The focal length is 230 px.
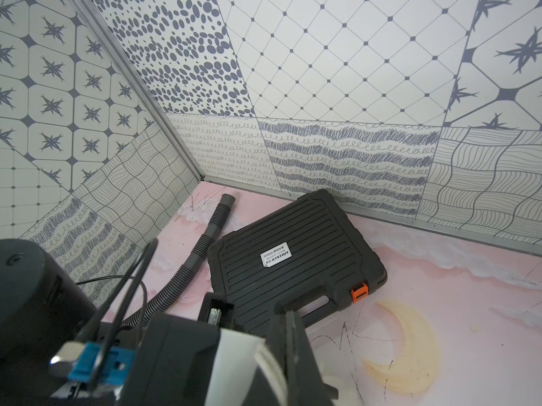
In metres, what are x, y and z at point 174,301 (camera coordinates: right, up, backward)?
(-0.260, -0.250, -0.641)

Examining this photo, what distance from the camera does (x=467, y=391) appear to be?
1.224ft

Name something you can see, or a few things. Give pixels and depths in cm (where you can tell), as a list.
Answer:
- black ribbed case (295, 252): 53.8 cm
- grey corrugated hose (207, 239): 69.0 cm
- white cords (265, 359)

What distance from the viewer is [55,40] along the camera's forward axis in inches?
21.97

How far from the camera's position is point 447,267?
491 millimetres

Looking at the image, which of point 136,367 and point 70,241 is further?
point 70,241

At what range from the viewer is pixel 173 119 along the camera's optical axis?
789 mm

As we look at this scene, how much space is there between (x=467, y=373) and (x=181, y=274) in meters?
0.648

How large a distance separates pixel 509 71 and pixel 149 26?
707 mm

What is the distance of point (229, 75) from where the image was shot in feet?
1.780

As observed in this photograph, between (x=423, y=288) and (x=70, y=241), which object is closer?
(x=423, y=288)

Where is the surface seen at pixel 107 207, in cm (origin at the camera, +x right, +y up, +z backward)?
(-49.5, -1.1, -72.3)

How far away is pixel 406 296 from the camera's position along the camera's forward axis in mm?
482

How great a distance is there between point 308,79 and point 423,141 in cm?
25.6

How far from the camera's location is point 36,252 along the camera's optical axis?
120 millimetres

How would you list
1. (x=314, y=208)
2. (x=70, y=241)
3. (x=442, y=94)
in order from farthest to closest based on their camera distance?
(x=70, y=241) > (x=314, y=208) > (x=442, y=94)

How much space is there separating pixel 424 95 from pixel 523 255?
1.329 feet

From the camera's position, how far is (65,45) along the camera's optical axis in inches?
22.59
